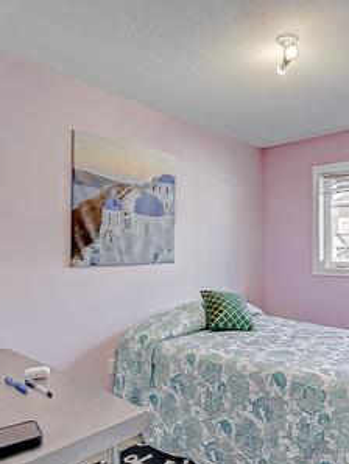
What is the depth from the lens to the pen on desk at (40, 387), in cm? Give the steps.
Opposite edges: (24, 379), (52, 396)
Actual size across the view ≈ 11.5 cm
Apparent size = sqrt((52 - 24)^2 + (396 - 379)^2) = 33 px
Focal length ≈ 380 px
Depth = focal length * actual size / apparent size = 380 * 11.5 / 33 = 132.4 cm
